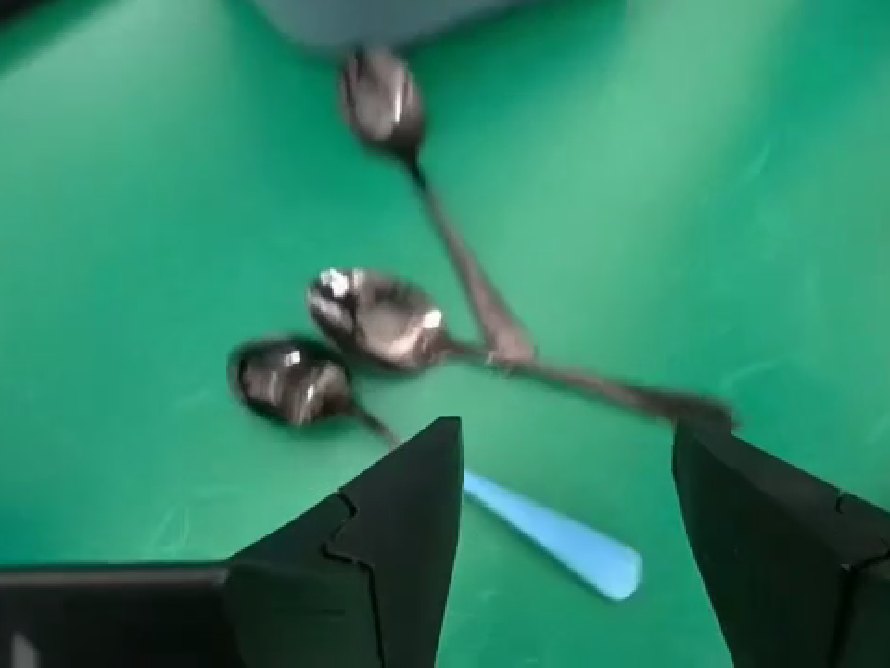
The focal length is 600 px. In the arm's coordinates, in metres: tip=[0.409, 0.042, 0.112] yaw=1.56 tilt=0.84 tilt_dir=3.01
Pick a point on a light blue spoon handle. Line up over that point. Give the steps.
Light blue spoon handle: pixel (601, 559)
Going straight down, the gripper lands at: (504, 542)
Error right in the picture ≈ 0.034 m
Error up in the picture ≈ -0.006 m
Picture right, in the arm's axes = (cos(yaw), sin(yaw)) = (cos(1.56), sin(1.56)) = (0.011, 1.000)
Picture up, in the arm's axes = (-sin(yaw), cos(yaw)) = (-1.000, 0.011)
Move = error right × picture right + error up × picture up = 0.034 × (0.011, 1.000) + (-0.006) × (-1.000, 0.011) = (0.006, 0.034) m
Goal = tip + move = (0.409, 0.042) + (0.006, 0.034) = (0.415, 0.076) m
Length of the move = √(0.006² + 0.034²) = 0.035 m
Lined up before moving (within 0.02 m)? 0.035 ≥ 0.02, so no
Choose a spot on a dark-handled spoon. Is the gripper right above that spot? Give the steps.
Dark-handled spoon: pixel (373, 312)
Going straight down, the gripper lands at: (504, 542)
Error right in the picture ≈ -0.052 m
Error up in the picture ≈ 0.080 m
Picture right, in the arm's axes = (cos(yaw), sin(yaw)) = (cos(1.56), sin(1.56)) = (0.011, 1.000)
Picture up, in the arm's axes = (-sin(yaw), cos(yaw)) = (-1.000, 0.011)
Move = error right × picture right + error up × picture up = -0.052 × (0.011, 1.000) + 0.080 × (-1.000, 0.011) = (-0.081, -0.051) m
Goal = tip + move = (0.409, 0.042) + (-0.081, -0.051) = (0.328, -0.009) m
Length of the move = √((-0.081)² + (-0.051)²) = 0.096 m
Lined up (within 0.02 m)? 0.096 ≥ 0.02, so no
